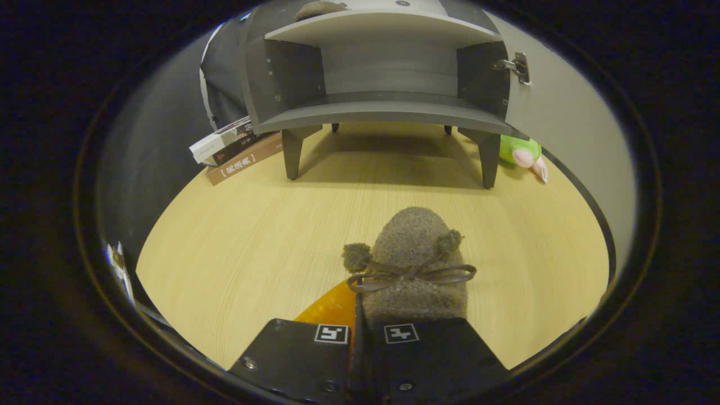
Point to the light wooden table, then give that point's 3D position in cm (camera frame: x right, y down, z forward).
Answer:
(253, 242), at (-16.2, 5.3, 22.6)

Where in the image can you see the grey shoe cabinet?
[382, 109]

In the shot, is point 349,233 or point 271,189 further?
point 271,189

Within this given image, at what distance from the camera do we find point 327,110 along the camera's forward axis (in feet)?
0.660

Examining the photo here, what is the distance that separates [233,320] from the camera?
132 mm

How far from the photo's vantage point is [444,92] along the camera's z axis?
1.108ft

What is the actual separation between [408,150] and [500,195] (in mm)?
222

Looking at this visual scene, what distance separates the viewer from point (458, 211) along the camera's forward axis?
0.233m

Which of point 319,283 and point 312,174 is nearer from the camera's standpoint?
point 319,283

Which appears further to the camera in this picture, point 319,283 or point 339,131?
point 339,131

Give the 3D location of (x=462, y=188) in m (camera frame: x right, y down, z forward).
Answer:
(0.156, -0.039, 0.269)

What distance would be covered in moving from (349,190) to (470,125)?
0.208 metres

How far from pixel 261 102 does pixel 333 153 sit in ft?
0.712

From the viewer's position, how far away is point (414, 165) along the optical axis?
33.2 centimetres

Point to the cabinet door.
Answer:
[562,118]

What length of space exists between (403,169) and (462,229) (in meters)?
0.170

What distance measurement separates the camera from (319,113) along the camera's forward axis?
193 mm

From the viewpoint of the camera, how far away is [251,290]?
0.167 metres

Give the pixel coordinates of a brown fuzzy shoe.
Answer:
(415, 247)

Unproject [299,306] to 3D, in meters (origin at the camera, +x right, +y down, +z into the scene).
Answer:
(-0.068, 0.113, 0.155)

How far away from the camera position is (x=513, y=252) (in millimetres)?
167
